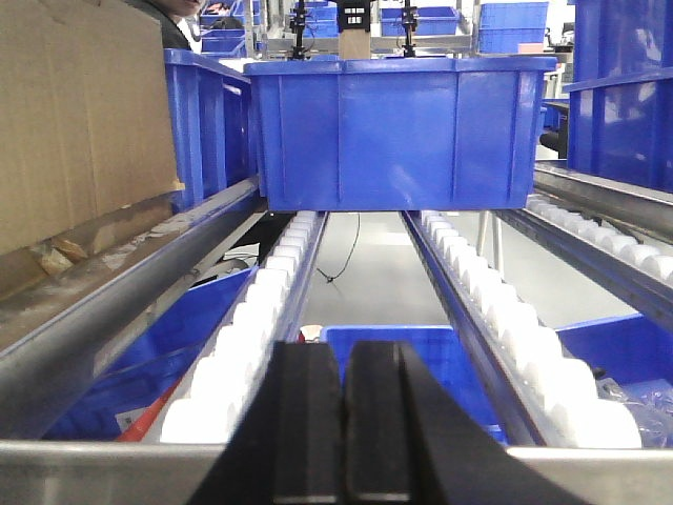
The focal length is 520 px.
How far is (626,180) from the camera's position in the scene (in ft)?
2.53

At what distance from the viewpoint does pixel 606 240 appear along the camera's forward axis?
0.49m

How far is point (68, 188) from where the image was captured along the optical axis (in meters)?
0.28

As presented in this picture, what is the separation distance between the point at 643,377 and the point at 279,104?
804mm

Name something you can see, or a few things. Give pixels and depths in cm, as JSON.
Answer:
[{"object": "blue bin", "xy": [400, 117], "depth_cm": 60.4}, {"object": "carton", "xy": [79, 117], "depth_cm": 30.0}, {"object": "white rollers", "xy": [253, 337], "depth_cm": 29.5}]

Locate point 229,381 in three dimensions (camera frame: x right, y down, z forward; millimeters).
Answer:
(-50, 69, 248)

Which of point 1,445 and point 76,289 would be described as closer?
point 1,445

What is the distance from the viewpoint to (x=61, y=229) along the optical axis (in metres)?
0.27

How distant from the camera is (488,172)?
0.62 meters

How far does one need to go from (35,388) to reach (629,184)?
0.72 metres

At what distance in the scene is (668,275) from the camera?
354 millimetres

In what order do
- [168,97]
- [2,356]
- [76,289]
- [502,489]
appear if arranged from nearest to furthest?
[502,489] → [2,356] → [76,289] → [168,97]

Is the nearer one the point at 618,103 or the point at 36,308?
the point at 36,308

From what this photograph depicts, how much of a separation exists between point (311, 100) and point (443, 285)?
0.29 meters

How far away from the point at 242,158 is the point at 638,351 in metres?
0.77

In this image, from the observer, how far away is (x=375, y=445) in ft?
0.26

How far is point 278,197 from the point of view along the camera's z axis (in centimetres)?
66.2

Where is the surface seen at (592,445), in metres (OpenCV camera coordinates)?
(0.103, 0.085, 0.212)
